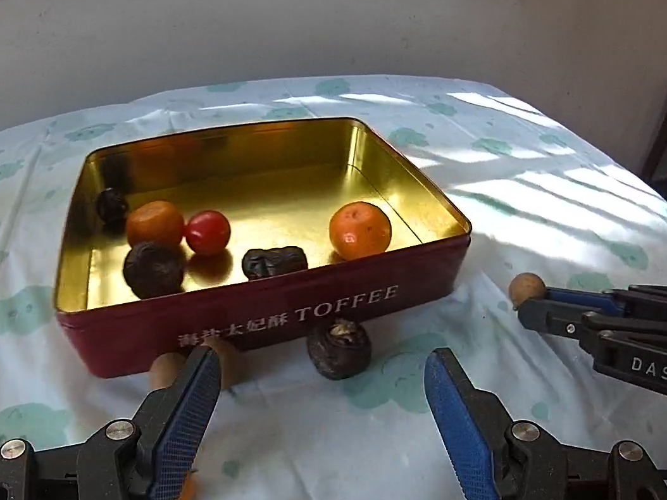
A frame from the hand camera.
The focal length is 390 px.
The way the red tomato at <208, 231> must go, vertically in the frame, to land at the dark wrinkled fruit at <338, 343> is down.
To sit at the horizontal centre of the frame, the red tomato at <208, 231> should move right.
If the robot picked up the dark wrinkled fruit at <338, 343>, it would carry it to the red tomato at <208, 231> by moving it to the left in the frame.
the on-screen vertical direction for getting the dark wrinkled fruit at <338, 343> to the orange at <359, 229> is up
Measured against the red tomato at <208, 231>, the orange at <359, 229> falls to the right in the image.
